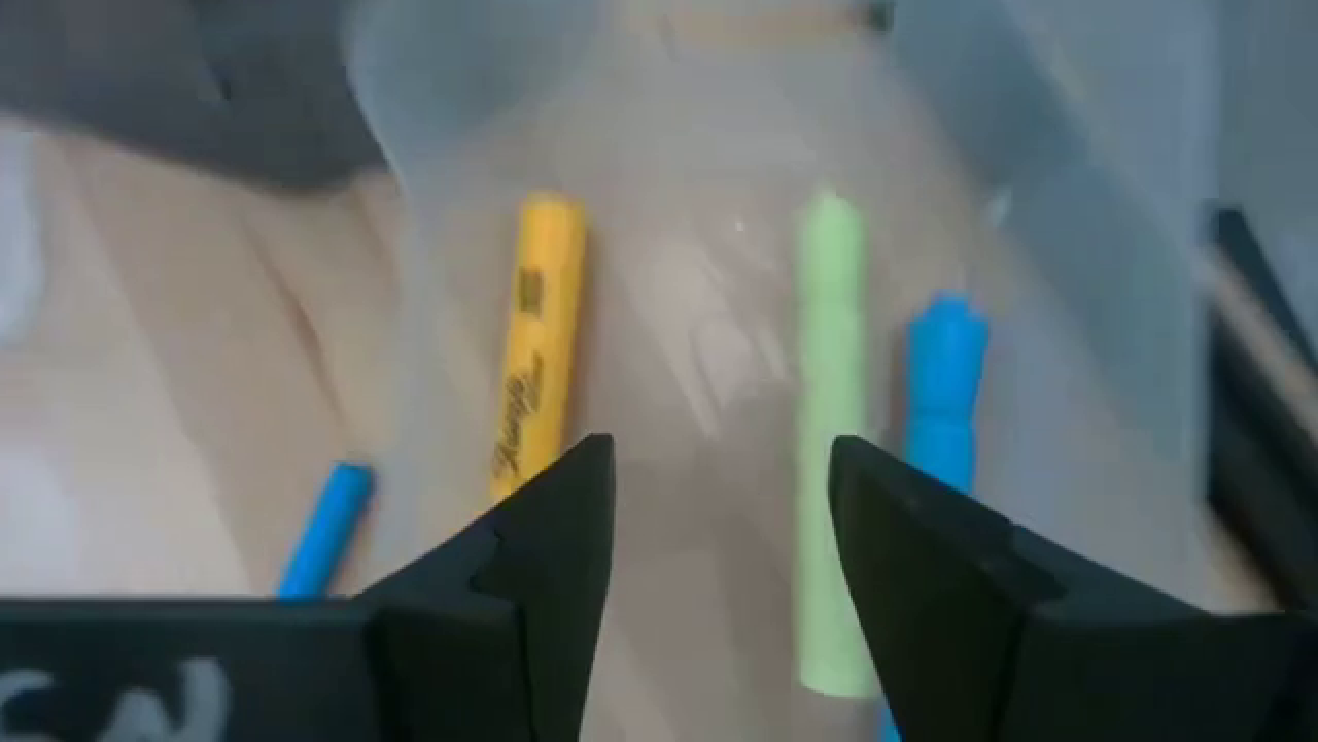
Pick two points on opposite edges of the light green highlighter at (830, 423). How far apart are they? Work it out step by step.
True size ~ 13.1 cm
Endpoints: (825, 190), (837, 695)
Size in the image = sqrt((837 - 825)**2 + (695 - 190)**2) = 505 px
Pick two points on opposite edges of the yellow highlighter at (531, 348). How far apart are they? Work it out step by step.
True size ~ 1.7 cm
Endpoints: (507, 345), (572, 353)
Size in the image = sqrt((572 - 507)**2 + (353 - 345)**2) = 65 px
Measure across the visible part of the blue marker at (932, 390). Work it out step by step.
True size ~ 1.5 cm
Endpoints: (909, 388), (975, 395)
Size in the image = sqrt((975 - 909)**2 + (395 - 388)**2) = 66 px
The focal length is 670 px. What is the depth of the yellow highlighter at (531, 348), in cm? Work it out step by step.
Distance from the camera = focal length * true size / size in the image = 670 * 1.7 / 65 = 17.5 cm
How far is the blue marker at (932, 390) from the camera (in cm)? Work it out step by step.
Distance from the camera = focal length * true size / size in the image = 670 * 1.5 / 66 = 15.2 cm
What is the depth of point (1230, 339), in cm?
15.3
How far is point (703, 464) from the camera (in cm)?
18.5
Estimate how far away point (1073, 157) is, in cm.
17.1
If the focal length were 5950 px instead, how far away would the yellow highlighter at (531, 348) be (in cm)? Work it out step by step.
Distance from the camera = focal length * true size / size in the image = 5950 * 1.7 / 65 = 155.6 cm
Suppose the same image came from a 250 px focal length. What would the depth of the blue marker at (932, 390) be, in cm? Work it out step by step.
Distance from the camera = focal length * true size / size in the image = 250 * 1.5 / 66 = 5.7 cm
